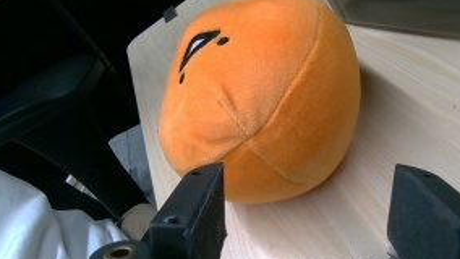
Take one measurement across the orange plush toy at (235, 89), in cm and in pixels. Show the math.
True size ≈ 9.7 cm
Endpoints: (169, 77), (357, 112)
Size in the image = √((357 − 169)² + (112 − 77)²) = 191 px
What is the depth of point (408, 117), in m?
0.217
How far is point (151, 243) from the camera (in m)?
0.070
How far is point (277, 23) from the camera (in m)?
0.162
